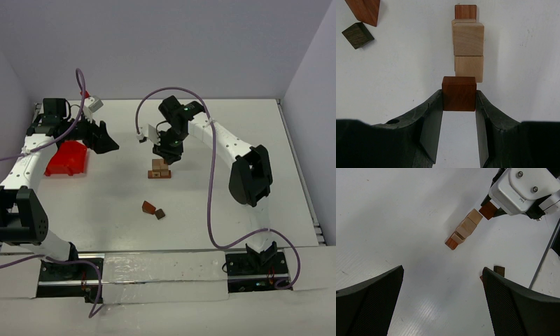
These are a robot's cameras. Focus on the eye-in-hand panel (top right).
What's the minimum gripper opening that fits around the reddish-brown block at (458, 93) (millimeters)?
29mm.

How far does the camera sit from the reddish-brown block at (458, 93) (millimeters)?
135mm.

